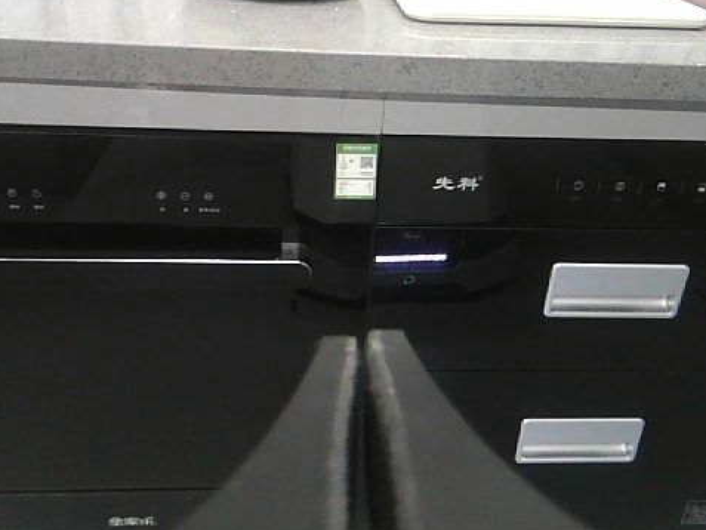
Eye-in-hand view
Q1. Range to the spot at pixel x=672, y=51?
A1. 76.0 centimeters.

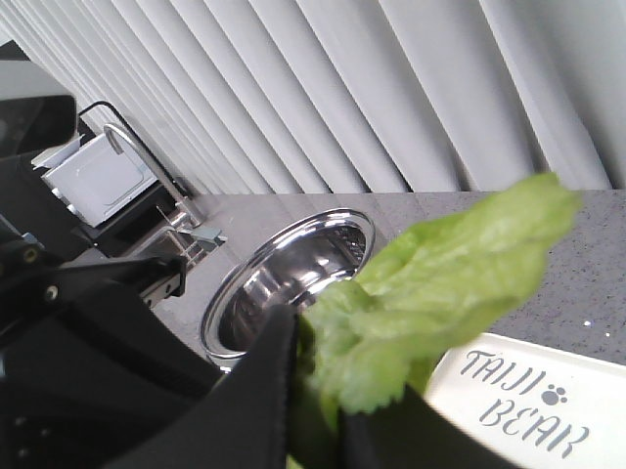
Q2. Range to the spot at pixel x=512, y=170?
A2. 67.8 centimeters.

